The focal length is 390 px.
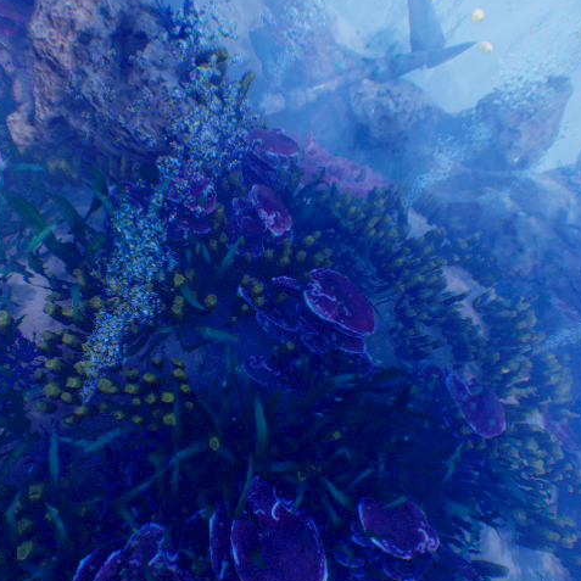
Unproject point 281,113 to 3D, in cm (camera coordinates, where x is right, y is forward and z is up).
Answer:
(-35, 1358, 590)

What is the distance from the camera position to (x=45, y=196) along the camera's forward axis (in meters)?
5.03

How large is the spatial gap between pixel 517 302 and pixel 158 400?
25.0ft

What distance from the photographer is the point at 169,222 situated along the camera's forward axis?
5046 mm

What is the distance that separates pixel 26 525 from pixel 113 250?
9.43 ft

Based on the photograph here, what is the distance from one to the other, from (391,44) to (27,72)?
33039 mm

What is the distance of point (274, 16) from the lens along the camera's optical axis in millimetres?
14521

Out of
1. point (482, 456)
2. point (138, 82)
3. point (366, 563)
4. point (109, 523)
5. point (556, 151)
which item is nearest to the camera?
point (109, 523)

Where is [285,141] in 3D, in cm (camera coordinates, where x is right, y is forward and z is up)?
(-11, 679, 249)

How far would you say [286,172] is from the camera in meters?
6.88

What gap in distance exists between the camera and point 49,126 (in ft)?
16.7

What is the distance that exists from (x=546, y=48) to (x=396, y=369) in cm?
5251

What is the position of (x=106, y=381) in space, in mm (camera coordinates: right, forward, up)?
(-1951, 3911, -971)

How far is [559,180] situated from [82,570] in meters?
16.8

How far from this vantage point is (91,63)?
4.55 metres

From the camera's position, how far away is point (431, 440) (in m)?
5.56

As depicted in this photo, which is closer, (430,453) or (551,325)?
(430,453)

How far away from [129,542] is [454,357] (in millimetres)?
6312

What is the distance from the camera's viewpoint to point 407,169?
13698 mm

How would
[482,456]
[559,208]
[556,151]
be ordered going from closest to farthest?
[482,456], [559,208], [556,151]

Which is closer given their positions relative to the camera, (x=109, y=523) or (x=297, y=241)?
(x=109, y=523)

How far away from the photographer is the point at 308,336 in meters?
5.01

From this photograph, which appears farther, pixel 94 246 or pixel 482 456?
pixel 482 456
